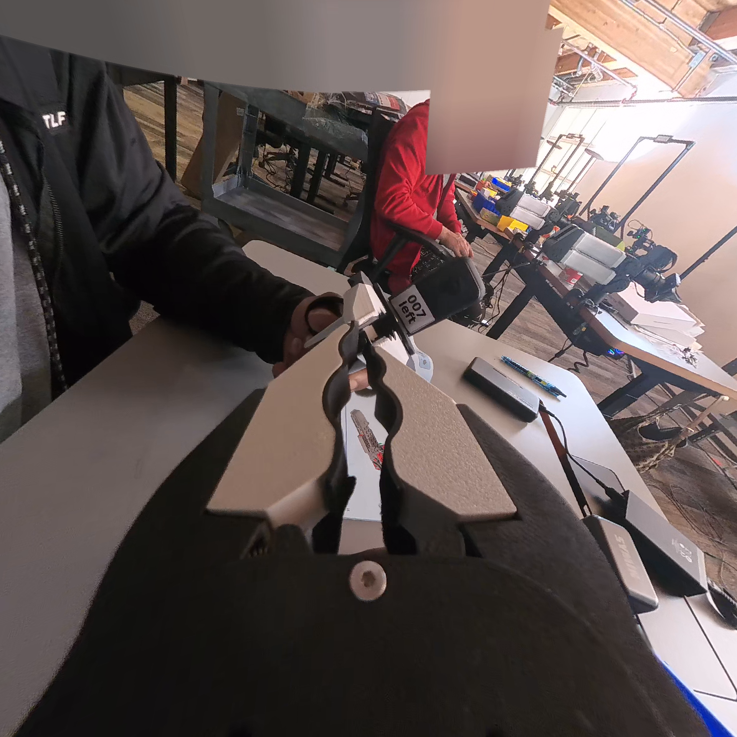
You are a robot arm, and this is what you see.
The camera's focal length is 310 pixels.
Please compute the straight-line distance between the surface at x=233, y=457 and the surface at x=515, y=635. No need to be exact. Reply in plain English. Just about 6 cm.
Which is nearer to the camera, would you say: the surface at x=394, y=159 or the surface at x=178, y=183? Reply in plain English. It looks like the surface at x=394, y=159 is nearer.
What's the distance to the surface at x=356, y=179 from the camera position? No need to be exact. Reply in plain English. Estimated at 482 cm.
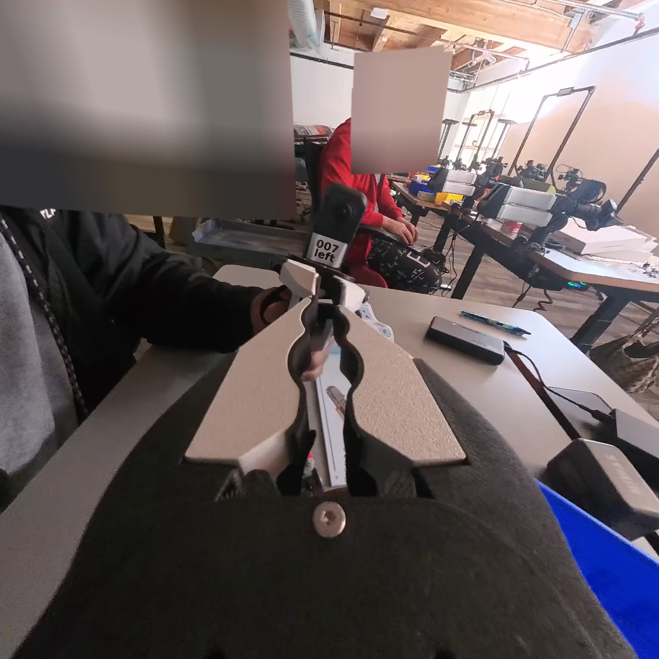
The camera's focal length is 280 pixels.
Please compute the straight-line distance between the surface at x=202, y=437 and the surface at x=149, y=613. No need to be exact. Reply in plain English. Just about 3 cm.
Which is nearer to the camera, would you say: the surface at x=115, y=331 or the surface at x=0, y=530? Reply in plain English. It looks like the surface at x=0, y=530 is nearer.
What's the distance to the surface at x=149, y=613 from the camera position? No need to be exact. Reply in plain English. Estimated at 4 cm.
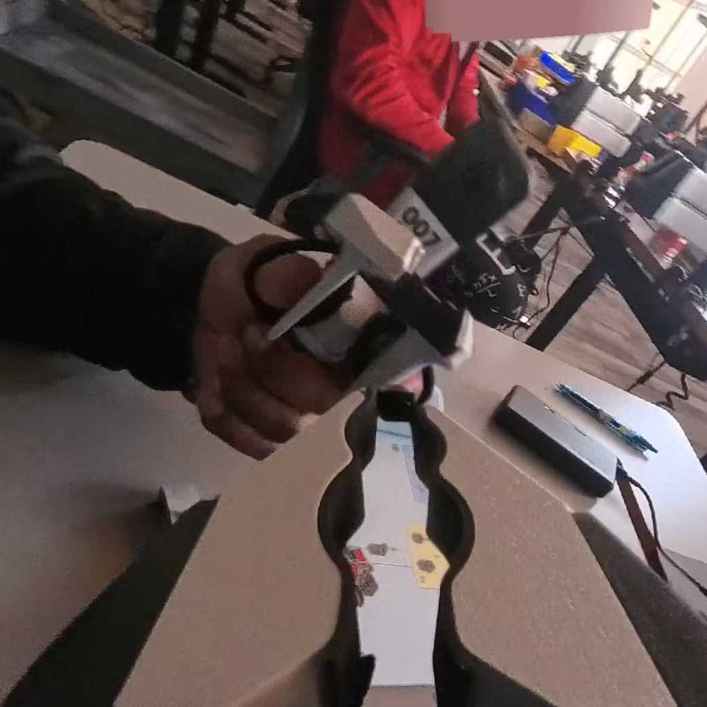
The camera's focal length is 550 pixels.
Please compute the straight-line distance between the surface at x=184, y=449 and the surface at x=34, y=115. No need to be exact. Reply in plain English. Just about 208 cm.
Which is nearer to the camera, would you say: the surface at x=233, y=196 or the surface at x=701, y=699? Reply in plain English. It looks like the surface at x=701, y=699 is nearer.
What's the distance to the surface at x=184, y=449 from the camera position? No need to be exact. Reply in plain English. Estimated at 34 cm.
